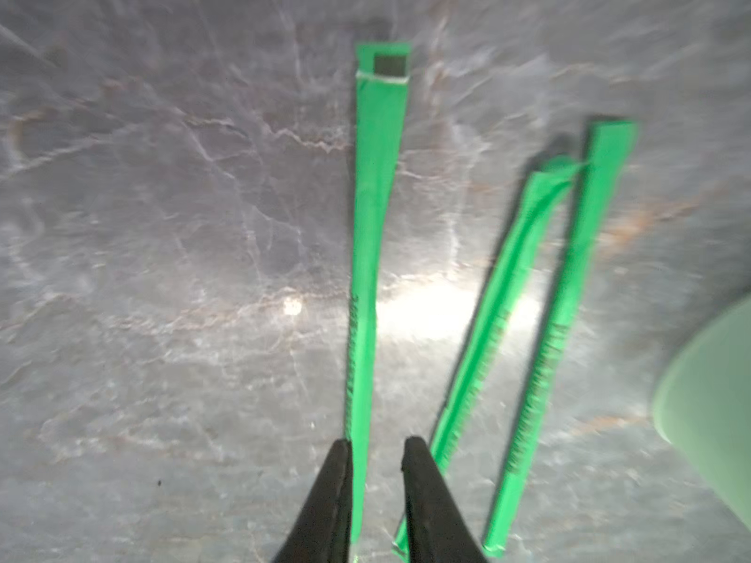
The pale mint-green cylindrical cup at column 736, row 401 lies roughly 14.0 cm from the fingertips.
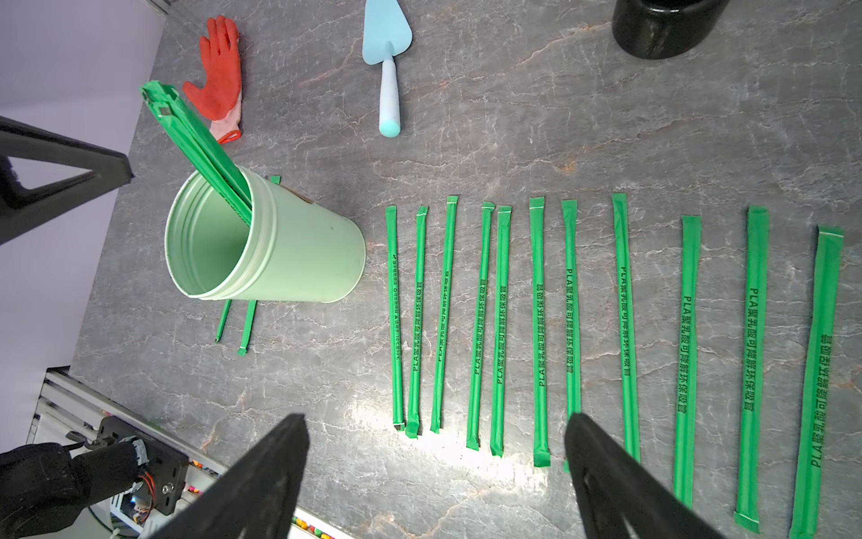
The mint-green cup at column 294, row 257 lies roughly 22.9 cm from the fingertips.
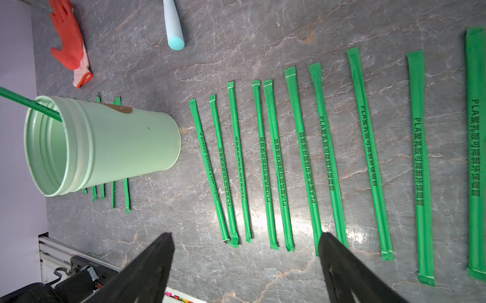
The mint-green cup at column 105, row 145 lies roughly 20.2 cm from the fingertips.
